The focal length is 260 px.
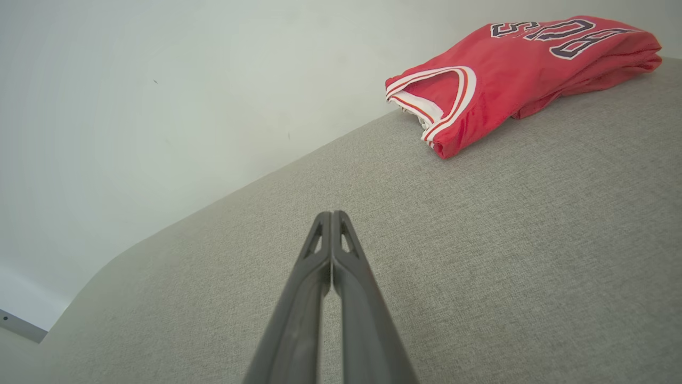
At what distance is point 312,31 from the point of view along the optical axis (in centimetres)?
52.6

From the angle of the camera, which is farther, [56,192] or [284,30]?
[56,192]

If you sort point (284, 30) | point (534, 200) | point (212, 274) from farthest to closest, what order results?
point (284, 30)
point (212, 274)
point (534, 200)

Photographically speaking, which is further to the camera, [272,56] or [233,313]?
[272,56]

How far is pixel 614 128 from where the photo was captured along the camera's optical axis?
0.674 feet

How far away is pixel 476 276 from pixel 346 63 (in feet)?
1.766

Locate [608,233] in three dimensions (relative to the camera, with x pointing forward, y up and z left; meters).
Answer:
(0.154, -0.014, -0.164)

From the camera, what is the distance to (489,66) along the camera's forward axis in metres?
0.262

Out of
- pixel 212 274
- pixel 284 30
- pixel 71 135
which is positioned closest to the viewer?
pixel 212 274

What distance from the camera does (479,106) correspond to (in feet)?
0.796

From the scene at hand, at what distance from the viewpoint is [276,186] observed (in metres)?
0.414

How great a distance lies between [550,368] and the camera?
0.129 meters

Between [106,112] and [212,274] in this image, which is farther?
[106,112]

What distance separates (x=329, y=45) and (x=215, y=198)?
494 millimetres

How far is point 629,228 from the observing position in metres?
0.150

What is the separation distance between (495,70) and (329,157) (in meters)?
0.240

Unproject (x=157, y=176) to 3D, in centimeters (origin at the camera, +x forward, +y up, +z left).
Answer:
(69.0, 9.3, 49.1)

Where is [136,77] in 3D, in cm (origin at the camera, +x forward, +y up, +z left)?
(55.3, 29.3, 44.8)

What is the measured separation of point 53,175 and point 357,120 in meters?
0.828

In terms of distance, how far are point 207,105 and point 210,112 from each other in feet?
0.048

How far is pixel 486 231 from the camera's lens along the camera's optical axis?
0.625 ft

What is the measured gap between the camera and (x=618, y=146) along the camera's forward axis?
0.628ft

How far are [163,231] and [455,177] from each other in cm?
55.2
